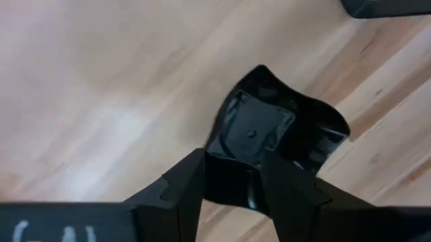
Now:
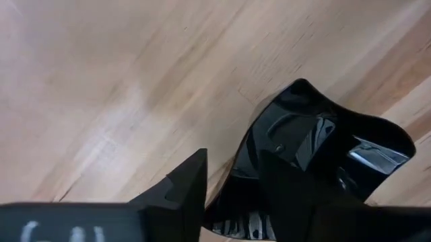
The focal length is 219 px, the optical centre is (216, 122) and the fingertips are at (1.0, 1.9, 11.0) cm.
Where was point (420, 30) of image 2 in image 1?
[352, 45]
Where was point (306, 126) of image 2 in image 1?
[273, 113]
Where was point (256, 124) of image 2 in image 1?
[228, 107]
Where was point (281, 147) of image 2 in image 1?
[252, 132]
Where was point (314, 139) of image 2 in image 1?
[280, 126]
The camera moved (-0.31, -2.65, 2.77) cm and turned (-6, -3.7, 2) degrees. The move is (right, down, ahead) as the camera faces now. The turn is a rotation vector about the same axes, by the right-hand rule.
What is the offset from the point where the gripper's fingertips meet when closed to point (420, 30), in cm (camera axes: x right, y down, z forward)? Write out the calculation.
Match in image 1: (352, 45)
Lens distortion: small
With the camera's turn undone = (352, 45) rotated by (6, 3.7, -2) degrees = (376, 8)
Disparity in x = 376 - 420 = -44 px
Pixels from centre = 376 - 216 = 160 px
Depth = (focal length * move right - pixels from centre * move ahead) / disparity = (219 * (-0.31) - 160 * 2.77) / (-44) = (-67.89 - 443.2) / (-44) = -511.09 / (-44) = 11.6 cm
Right of the camera ≈ 10.9 cm
Down from the camera ≈ -5.0 cm
Offset = (right, down, depth) - fingertips = (10.9, -5.0, 11.6) - (1.0, 1.9, 11.0) = (9.9, -6.9, 0.6) cm
Between the fingers? no
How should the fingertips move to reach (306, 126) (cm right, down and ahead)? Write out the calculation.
Match in image 1: (273, 113)
Lens distortion: small
With the camera's turn undone = (273, 113) rotated by (6, 3.7, -2) degrees = (288, 87)
Disparity in y = 87 - 126 = -39 px
Pixels from centre = 87 - 122 = -35 px
Depth = (focal length * move down - pixels from centre * move ahead) / disparity = (219 * (-2.65) - (-35) * 2.77) / (-39) = (-580.35 - (-96.95)) / (-39) = -483.4 / (-39) = 12.4 cm
Right of the camera = (x - centre x) * depth / focal length = (306 - 216) * 12.4 / 219 = 5.1 cm
Down from the camera = (y - centre y) * depth / focal length = (126 - 122) * 12.4 / 219 = 0.2 cm
Offset = (right, down, depth) - fingertips = (5.1, 0.2, 12.4) - (1.0, 1.9, 11.0) = (4.1, -1.7, 1.4) cm
Between the fingers? no
